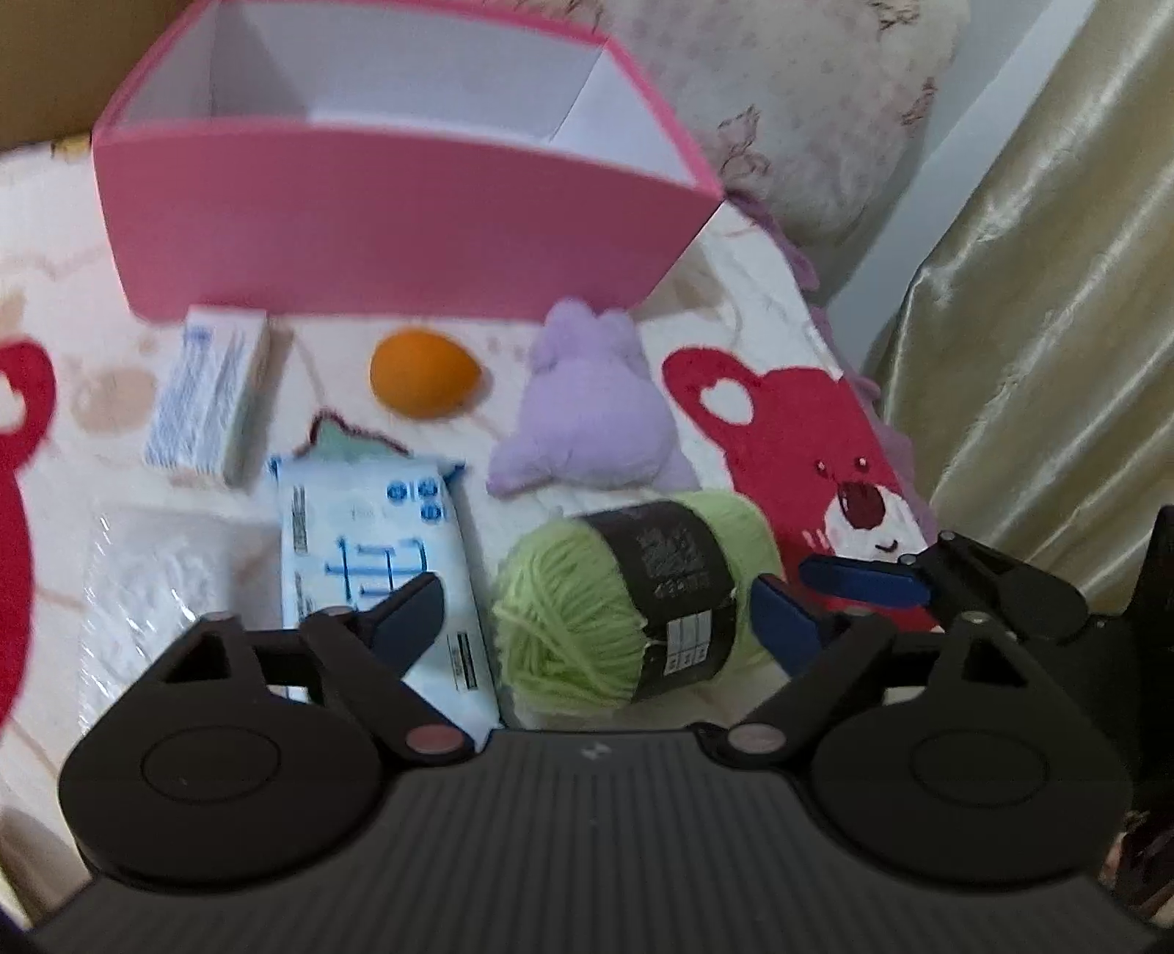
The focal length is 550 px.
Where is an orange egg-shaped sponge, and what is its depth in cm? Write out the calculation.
Pixel: (422, 376)
Edges: (402, 414), (442, 335)
Apparent size = √((442 - 402)² + (414 - 335)²) = 89 px
Physical size ≈ 3.9 cm
Depth = focal length × physical size / apparent size = 550 × 3.9 / 89 = 24.1 cm
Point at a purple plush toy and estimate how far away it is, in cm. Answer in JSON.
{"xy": [596, 422], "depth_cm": 24.4}
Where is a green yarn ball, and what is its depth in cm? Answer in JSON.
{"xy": [572, 641], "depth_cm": 14.7}
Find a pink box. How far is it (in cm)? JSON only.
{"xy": [291, 157], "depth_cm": 15.7}
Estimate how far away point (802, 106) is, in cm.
42.5
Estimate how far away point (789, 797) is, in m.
0.049
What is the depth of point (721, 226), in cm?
41.5
